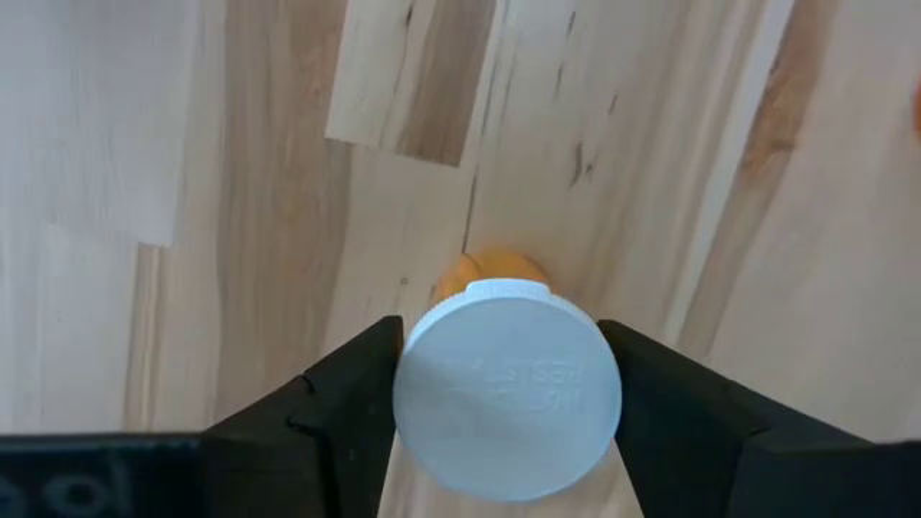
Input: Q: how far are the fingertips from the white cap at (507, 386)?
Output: 2.2 centimetres
